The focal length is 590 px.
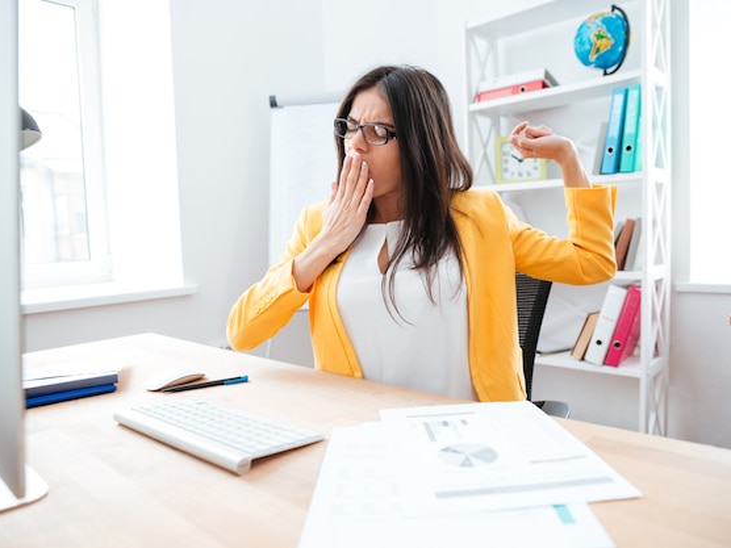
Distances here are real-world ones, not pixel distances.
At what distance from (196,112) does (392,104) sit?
58.6 inches

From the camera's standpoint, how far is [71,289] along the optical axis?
2396 mm

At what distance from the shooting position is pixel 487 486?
565 millimetres

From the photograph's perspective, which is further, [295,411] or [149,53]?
[149,53]

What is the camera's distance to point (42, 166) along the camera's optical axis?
2.42 meters

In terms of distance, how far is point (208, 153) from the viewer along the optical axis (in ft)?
8.39

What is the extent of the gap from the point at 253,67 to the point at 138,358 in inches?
71.0

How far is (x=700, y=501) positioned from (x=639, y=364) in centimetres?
161

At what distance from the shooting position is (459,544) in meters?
0.48

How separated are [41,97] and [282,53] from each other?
3.54 ft

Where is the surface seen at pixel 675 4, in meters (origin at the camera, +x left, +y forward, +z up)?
(-1.10, 2.09, 0.96)

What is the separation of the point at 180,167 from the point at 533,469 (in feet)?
7.16

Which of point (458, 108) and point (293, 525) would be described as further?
point (458, 108)

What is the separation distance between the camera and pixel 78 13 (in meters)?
2.53

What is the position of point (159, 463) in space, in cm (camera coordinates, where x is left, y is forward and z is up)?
(25, 71, -23)

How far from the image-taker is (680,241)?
2.15 m

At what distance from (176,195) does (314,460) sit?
1.97 m

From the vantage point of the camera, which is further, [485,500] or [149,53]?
[149,53]

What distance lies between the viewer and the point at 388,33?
9.21 feet

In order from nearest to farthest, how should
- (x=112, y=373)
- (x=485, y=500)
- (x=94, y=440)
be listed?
(x=485, y=500)
(x=94, y=440)
(x=112, y=373)

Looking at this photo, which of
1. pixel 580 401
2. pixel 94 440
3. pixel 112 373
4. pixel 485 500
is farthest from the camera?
pixel 580 401

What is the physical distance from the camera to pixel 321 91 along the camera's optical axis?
2.89 meters

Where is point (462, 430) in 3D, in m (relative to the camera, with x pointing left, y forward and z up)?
(-0.12, 0.73, -0.19)
